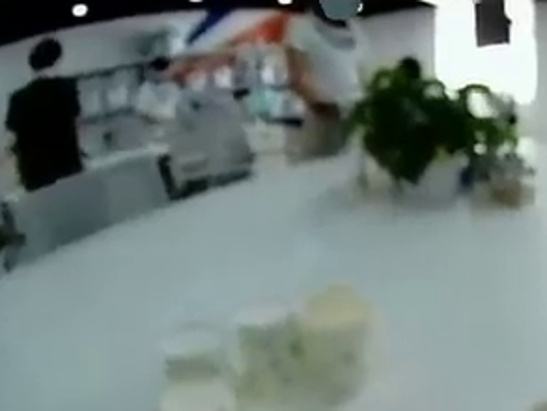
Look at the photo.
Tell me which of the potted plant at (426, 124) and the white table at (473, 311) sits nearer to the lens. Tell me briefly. The white table, I think.
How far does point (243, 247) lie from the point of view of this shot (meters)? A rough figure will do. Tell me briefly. Close to 0.8 metres.
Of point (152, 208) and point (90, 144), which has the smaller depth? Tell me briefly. It looks like point (152, 208) is nearer.
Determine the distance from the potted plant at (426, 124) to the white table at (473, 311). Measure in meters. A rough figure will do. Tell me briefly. About 0.4 metres, straight-line.
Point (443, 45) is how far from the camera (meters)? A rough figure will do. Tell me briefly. Its depth is about 5.3 metres.
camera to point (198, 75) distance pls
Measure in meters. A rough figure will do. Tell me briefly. Estimated at 5.2 metres.
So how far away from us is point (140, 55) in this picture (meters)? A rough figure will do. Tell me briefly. Around 4.8 metres.
